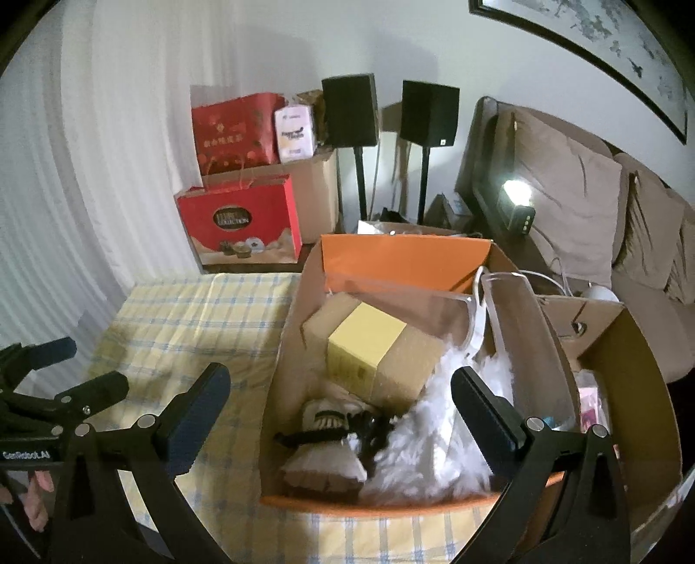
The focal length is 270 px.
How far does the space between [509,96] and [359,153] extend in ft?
2.249

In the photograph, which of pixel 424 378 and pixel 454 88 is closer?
pixel 424 378

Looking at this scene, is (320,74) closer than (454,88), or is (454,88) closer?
(454,88)

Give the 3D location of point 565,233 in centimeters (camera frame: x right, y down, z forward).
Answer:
(72.3, -17.6, 61.8)

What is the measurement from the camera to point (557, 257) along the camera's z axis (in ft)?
2.087

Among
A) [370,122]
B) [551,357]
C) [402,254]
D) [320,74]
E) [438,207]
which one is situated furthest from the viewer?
[438,207]

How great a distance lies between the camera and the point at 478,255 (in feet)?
1.069

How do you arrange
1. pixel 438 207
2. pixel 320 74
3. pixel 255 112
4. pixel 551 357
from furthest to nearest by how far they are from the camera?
pixel 438 207 → pixel 320 74 → pixel 255 112 → pixel 551 357

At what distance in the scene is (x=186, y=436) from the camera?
62 mm

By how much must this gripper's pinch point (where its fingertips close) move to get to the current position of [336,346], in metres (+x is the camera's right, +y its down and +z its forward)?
(-0.004, 0.013, 0.095)

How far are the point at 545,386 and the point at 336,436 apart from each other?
7.02 inches

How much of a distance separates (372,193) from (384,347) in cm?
96.1

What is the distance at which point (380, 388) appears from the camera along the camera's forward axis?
216 millimetres

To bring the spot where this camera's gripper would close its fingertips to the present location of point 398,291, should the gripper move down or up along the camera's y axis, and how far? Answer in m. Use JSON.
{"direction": "up", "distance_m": 0.032}

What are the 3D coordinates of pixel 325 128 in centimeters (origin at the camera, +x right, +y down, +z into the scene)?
(-4.4, -49.8, 72.9)

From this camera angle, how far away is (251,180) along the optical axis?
0.636m

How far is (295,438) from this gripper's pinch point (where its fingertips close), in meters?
0.090

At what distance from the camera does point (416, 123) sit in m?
0.710

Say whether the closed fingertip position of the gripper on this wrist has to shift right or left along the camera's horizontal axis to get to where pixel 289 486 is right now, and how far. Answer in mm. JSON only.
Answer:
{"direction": "left", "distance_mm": 35}

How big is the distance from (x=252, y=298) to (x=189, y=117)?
56.6 cm

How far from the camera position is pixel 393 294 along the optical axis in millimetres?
376

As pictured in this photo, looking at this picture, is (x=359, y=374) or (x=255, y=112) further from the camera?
(x=255, y=112)

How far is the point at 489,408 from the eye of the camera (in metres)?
0.070

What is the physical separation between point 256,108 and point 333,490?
0.744m

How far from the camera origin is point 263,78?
0.764 metres

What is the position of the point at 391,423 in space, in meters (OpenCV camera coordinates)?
(0.044, 0.115, 0.205)

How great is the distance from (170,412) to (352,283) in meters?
0.318
